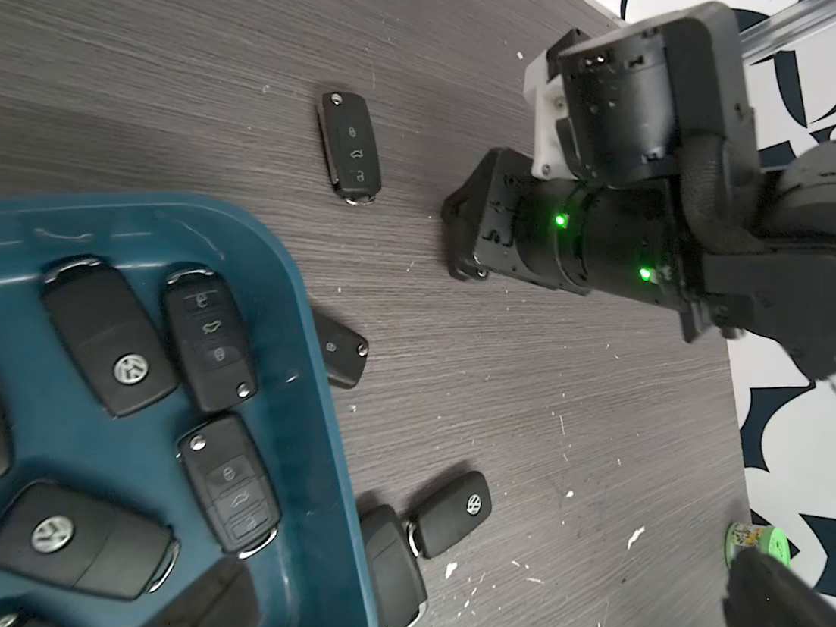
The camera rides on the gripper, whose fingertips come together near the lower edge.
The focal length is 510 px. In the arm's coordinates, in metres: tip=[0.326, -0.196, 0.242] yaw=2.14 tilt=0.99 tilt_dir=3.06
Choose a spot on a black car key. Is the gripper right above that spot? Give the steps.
Black car key: at (96, 313)
Going straight down, the gripper lands at: (181, 498)
Gap right in the image: about -0.048 m
Gap up in the image: about 0.077 m
Image right, in the arm's axes = (cos(yaw), sin(yaw)) = (cos(2.14), sin(2.14)) = (-0.539, 0.842)
Image up, in the arm's axes = (-sin(yaw), cos(yaw)) = (-0.842, -0.539)
Move = gap right * image right + gap up * image up = -0.048 * (-0.539, 0.842) + 0.077 * (-0.842, -0.539) = (-0.039, -0.082) m
New position = tip + move = (0.326, -0.196) + (-0.039, -0.082) = (0.287, -0.278) m
Length of the move = sqrt((-0.039)^2 + (-0.082)^2) = 0.091 m
Lined up (within 0.02 m)? 0.091 >= 0.02, so no
